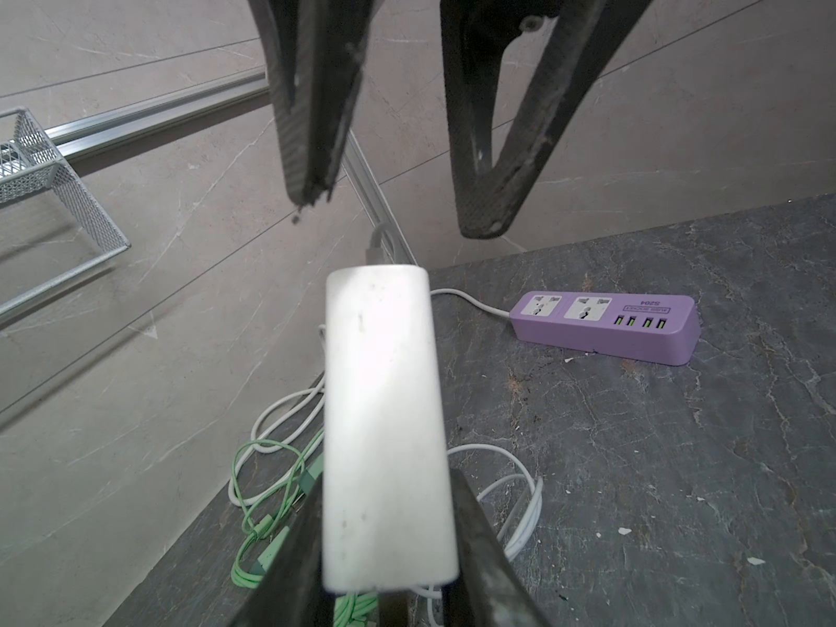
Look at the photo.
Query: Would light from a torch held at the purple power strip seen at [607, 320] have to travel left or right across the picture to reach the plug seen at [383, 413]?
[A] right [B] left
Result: B
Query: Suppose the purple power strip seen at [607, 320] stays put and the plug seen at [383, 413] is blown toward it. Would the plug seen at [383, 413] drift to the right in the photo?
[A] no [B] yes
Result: B
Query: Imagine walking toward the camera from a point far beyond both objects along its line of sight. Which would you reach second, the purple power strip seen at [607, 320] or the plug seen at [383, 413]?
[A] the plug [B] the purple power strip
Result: A
